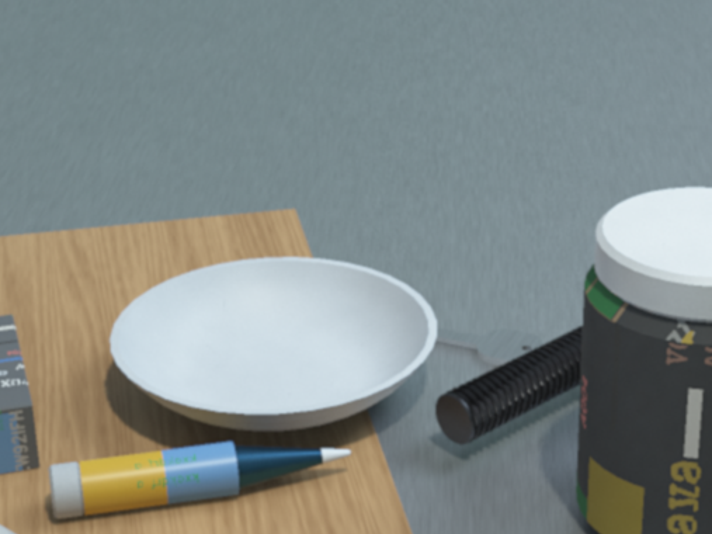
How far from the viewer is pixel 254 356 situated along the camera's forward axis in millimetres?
693

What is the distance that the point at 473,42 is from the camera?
1.022 metres

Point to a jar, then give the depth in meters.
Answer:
[698,375], 0.535 meters

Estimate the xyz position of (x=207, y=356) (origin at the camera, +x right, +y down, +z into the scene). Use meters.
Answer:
(-0.057, 0.034, 0.694)

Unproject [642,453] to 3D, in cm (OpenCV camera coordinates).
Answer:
(8.8, 5.7, 55.4)

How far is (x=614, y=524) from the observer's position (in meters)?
0.573

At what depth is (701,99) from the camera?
0.937 metres

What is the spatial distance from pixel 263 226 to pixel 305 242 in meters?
0.026

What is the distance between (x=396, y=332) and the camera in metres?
0.688

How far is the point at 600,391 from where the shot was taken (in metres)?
0.561

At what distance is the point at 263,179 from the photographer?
2.810 feet

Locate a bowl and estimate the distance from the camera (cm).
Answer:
(274,342), 70.3 cm

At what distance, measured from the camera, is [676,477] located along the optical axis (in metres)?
0.552

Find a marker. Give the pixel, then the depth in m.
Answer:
[173, 475], 0.601 m
